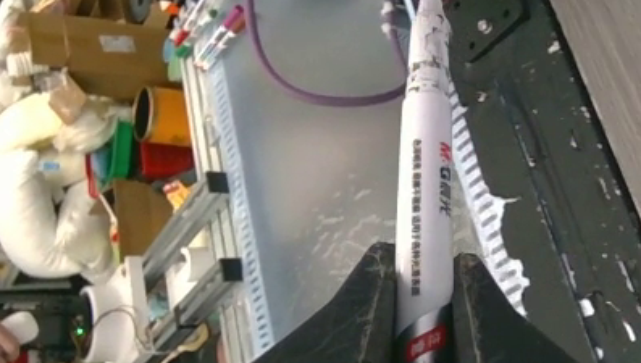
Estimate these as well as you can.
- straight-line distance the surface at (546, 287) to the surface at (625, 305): 0.061 meters
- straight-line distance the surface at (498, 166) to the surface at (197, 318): 0.558 meters
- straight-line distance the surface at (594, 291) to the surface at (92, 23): 3.044 meters
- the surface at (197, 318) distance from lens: 0.945 meters
